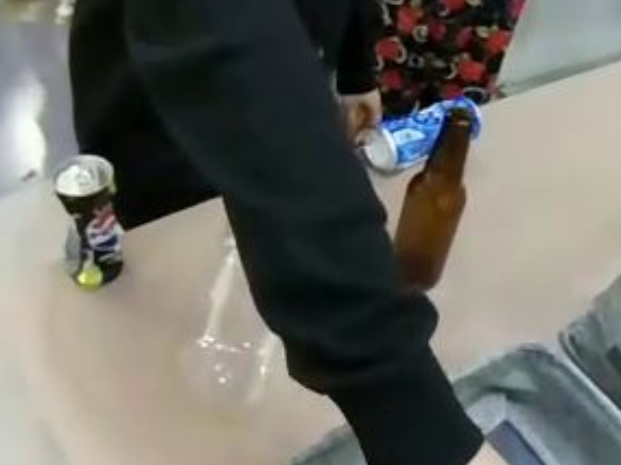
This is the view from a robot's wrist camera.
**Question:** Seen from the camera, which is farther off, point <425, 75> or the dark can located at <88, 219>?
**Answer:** Point <425, 75>

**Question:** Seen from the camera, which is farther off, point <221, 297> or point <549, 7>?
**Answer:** Point <549, 7>

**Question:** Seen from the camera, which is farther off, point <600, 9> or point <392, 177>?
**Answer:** Point <600, 9>

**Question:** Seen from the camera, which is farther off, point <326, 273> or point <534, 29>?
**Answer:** Point <534, 29>

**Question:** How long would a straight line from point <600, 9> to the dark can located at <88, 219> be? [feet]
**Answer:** 7.5 ft

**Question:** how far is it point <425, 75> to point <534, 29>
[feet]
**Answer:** 3.5 ft

